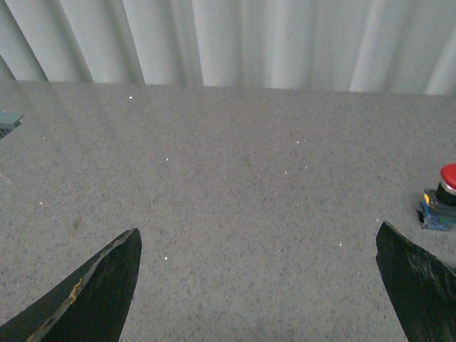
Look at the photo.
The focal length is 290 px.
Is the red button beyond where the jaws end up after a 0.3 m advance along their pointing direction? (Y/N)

N.

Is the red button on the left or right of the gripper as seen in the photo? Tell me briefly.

Right, I think.

